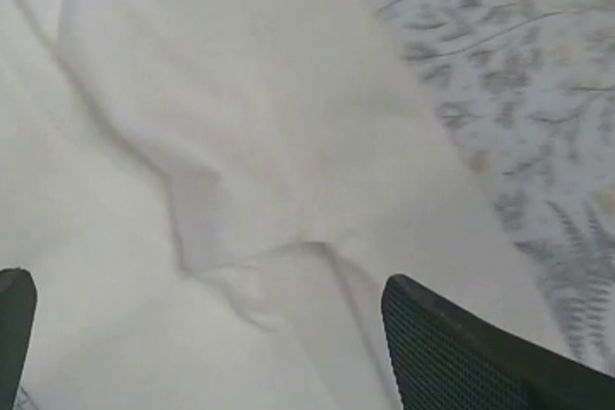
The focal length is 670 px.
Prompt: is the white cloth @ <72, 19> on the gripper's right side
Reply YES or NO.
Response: NO

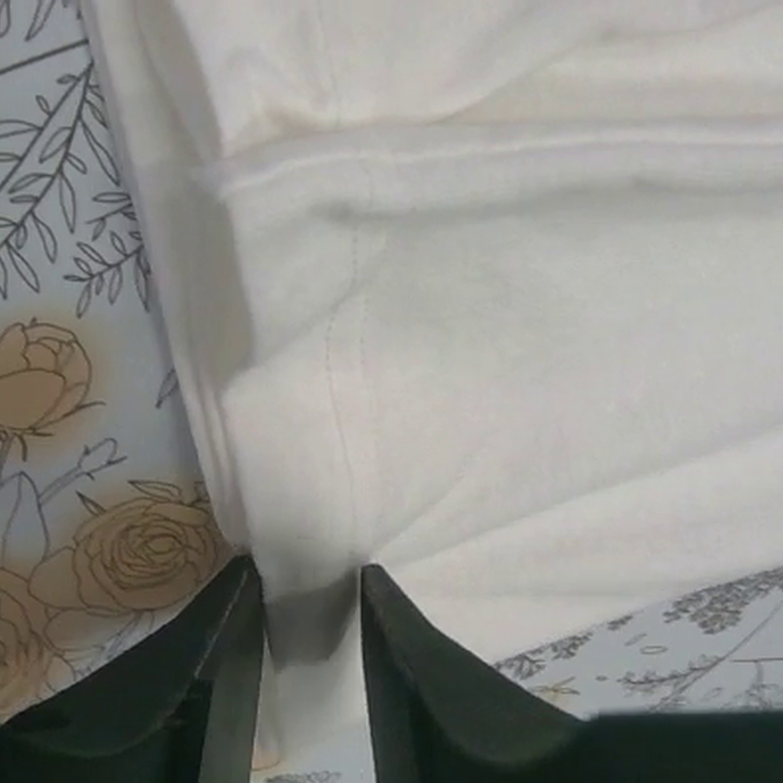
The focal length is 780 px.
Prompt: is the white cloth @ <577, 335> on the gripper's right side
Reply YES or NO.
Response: YES

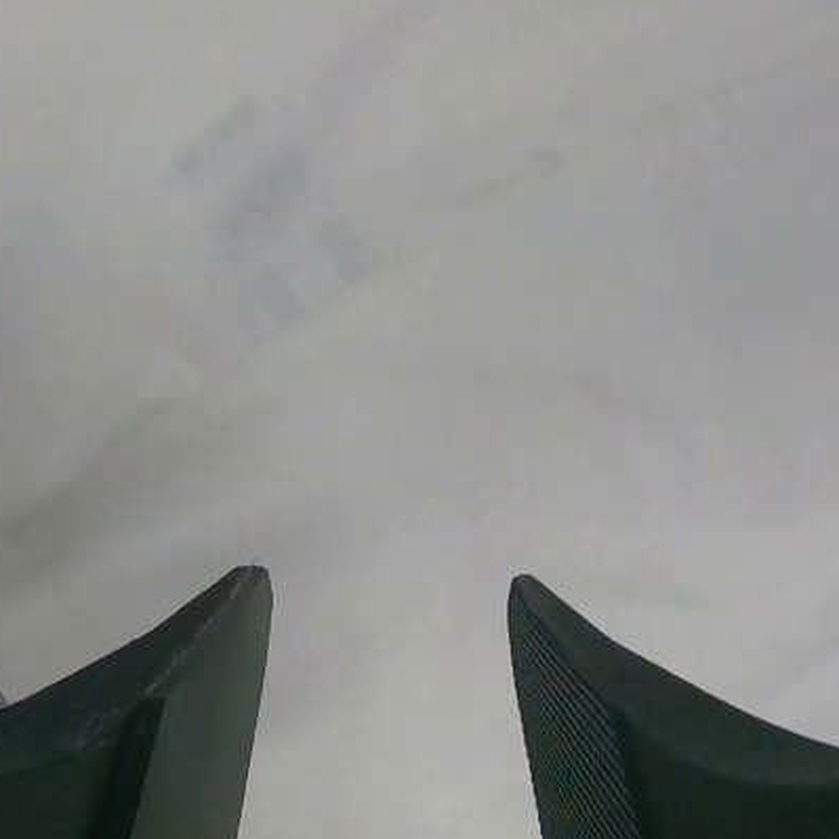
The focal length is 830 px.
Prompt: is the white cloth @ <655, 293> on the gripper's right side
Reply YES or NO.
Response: YES

